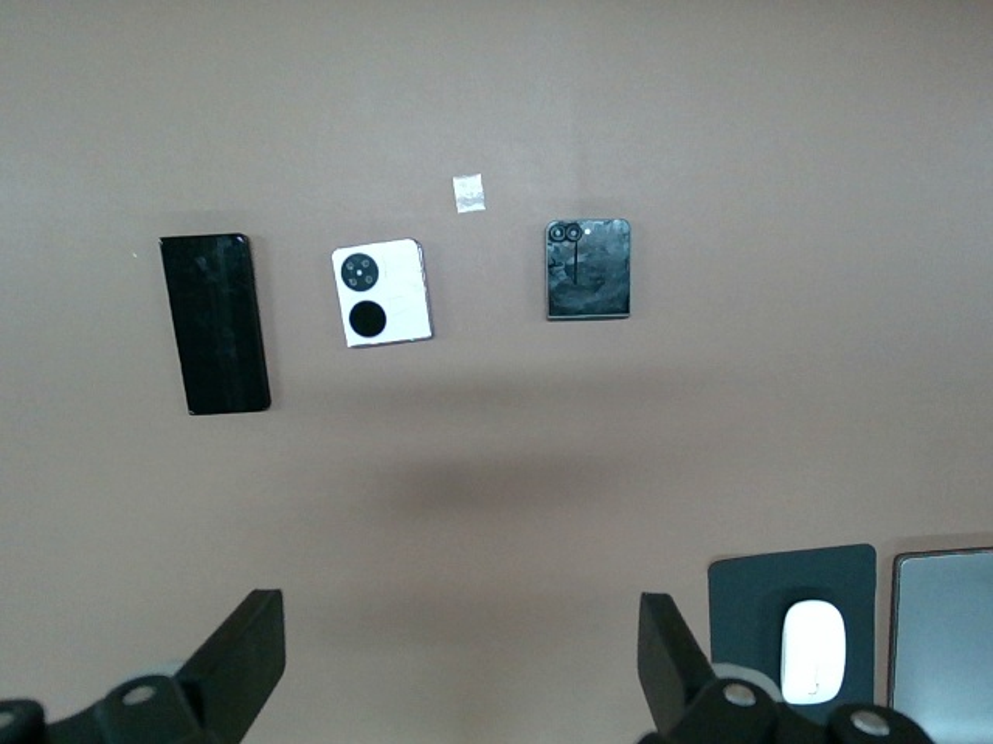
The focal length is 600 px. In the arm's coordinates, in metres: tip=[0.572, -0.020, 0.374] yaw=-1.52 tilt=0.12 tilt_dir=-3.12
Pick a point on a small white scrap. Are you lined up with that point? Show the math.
Small white scrap: at (470, 194)
Going straight down, the gripper lands at: (490, 361)
Offset right in the image: about -0.013 m
Offset up in the image: about 0.144 m
Image right, in the arm's axes = (cos(yaw), sin(yaw)) = (cos(-1.52), sin(-1.52)) = (0.051, -0.999)
Image up, in the arm's axes = (-sin(yaw), cos(yaw)) = (0.999, 0.051)
Move = offset right * image right + offset up * image up = -0.013 * (0.051, -0.999) + 0.144 * (0.999, 0.051) = (0.143, 0.020) m
Goal = tip + move = (0.572, -0.020) + (0.143, 0.020) = (0.715, 0.000) m
Length of the move = sqrt(0.143^2 + 0.020^2) = 0.144 m
Lined up (within 0.02 m)? 0.144 >= 0.02, so no
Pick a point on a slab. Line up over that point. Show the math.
Slab: at (214, 324)
Going straight down, the gripper lands at: (490, 361)
Offset right in the image: about -0.238 m
Offset up in the image: about 0.039 m
Image right, in the arm's axes = (cos(yaw), sin(yaw)) = (cos(-1.52), sin(-1.52)) = (0.051, -0.999)
Image up, in the arm's axes = (-sin(yaw), cos(yaw)) = (0.999, 0.051)
Move = offset right * image right + offset up * image up = -0.238 * (0.051, -0.999) + 0.039 * (0.999, 0.051) = (0.027, 0.240) m
Goal = tip + move = (0.572, -0.020) + (0.027, 0.240) = (0.599, 0.220) m
Length of the move = sqrt(0.027^2 + 0.240^2) = 0.242 m
Lined up before moving (within 0.02 m)? 0.242 >= 0.02, so no
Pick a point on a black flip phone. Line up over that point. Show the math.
Black flip phone: at (587, 268)
Going straight down, the gripper lands at: (490, 361)
Offset right in the image: about 0.085 m
Offset up in the image: about 0.079 m
Image right, in the arm's axes = (cos(yaw), sin(yaw)) = (cos(-1.52), sin(-1.52)) = (0.051, -0.999)
Image up, in the arm's axes = (-sin(yaw), cos(yaw)) = (0.999, 0.051)
Move = offset right * image right + offset up * image up = 0.085 * (0.051, -0.999) + 0.079 * (0.999, 0.051) = (0.083, -0.081) m
Goal = tip + move = (0.572, -0.020) + (0.083, -0.081) = (0.655, -0.101) m
Length of the move = sqrt(0.083^2 + (-0.081)^2) = 0.116 m
Lined up before moving (within 0.02 m)? 0.116 >= 0.02, so no
